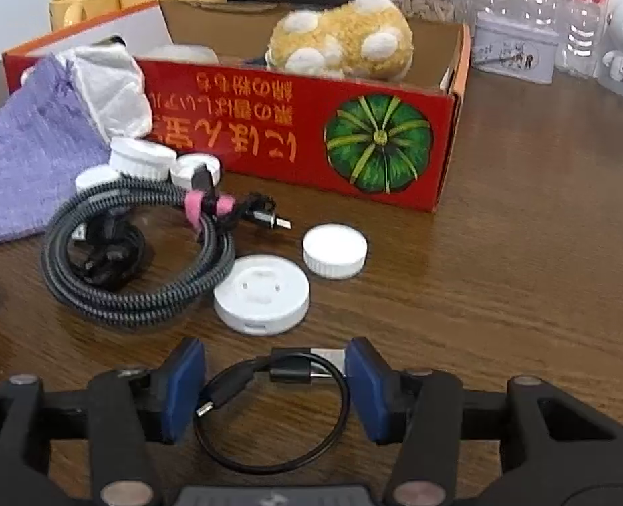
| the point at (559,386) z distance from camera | 18 cm |
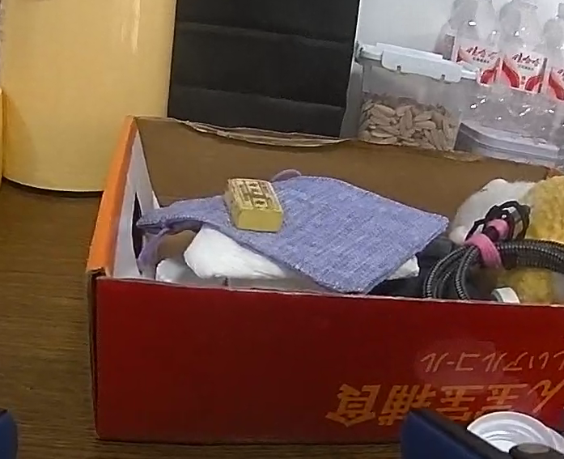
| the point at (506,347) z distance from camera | 22 cm |
